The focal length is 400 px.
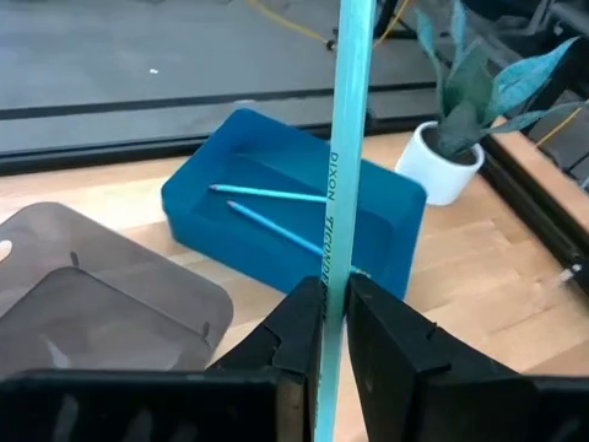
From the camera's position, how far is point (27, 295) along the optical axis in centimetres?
35.4

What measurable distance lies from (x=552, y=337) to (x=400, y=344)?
50.7 centimetres

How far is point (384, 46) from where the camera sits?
9.952 feet

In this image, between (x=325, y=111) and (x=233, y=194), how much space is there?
194.8cm

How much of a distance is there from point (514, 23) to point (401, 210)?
10.060 feet

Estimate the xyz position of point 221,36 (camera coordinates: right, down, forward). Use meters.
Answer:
(-0.484, -1.218, 2.615)

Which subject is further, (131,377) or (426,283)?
(426,283)

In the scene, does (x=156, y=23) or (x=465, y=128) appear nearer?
(x=465, y=128)

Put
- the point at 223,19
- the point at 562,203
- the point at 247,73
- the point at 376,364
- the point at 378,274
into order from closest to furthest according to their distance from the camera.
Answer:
1. the point at 376,364
2. the point at 378,274
3. the point at 562,203
4. the point at 247,73
5. the point at 223,19

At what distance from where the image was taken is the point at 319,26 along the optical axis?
303.8 cm

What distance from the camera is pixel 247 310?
1.302 ft

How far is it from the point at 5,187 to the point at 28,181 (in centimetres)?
2.3

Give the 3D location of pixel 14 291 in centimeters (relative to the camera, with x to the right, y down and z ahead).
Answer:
(-24.8, 6.2, 34.2)

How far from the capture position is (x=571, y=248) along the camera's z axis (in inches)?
21.91

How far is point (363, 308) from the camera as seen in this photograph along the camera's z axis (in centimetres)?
8.4

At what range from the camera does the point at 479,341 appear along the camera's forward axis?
0.44 meters

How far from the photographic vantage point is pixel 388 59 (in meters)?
2.90

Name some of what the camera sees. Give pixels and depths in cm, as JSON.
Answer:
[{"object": "light blue pencil", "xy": [341, 146], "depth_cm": 9.2}]
